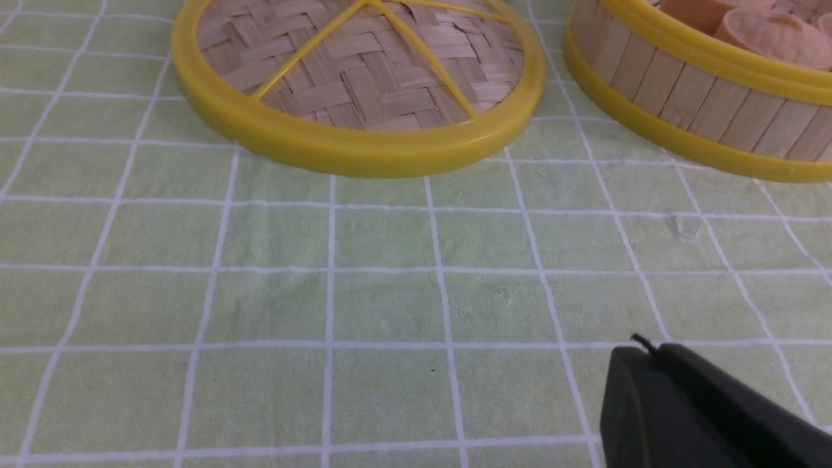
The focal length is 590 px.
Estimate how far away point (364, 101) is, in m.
0.30
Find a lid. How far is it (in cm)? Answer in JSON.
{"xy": [365, 83], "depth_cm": 30.2}
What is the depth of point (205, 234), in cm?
25.7
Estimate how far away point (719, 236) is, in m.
0.30
